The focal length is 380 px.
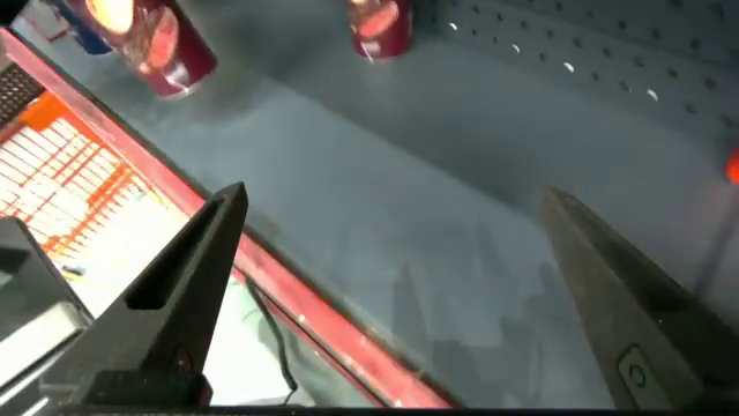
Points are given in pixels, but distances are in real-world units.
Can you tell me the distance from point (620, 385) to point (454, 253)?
0.721 ft

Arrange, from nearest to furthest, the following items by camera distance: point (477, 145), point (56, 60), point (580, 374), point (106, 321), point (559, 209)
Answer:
point (106, 321) < point (559, 209) < point (580, 374) < point (477, 145) < point (56, 60)

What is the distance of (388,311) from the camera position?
0.925 ft

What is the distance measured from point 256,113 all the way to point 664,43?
0.38m

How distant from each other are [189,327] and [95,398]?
0.081 ft

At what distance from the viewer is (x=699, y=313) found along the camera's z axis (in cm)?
7.3

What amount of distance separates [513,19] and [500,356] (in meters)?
0.31

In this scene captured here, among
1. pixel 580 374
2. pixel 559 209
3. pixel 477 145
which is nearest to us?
pixel 559 209

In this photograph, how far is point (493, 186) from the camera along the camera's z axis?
327 mm

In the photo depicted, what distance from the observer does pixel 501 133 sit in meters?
0.35

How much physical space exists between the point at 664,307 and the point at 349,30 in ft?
1.46

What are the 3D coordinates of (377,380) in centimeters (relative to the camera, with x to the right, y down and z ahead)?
(0.6, 12.1, 26.5)

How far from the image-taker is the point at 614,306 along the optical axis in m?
0.08

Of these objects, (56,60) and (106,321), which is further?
(56,60)

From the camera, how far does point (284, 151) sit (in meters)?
0.37

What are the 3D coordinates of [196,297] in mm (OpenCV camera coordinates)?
(-38, 20, 85)

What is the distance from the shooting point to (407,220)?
1.051 feet

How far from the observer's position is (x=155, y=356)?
6.7 centimetres

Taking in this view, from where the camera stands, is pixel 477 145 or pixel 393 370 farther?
pixel 477 145

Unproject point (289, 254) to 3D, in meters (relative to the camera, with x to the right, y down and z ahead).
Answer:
(-0.066, 0.039, 0.317)

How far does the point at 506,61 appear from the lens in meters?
0.39

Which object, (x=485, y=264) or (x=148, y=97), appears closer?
(x=485, y=264)

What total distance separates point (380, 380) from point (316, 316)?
6.9 cm
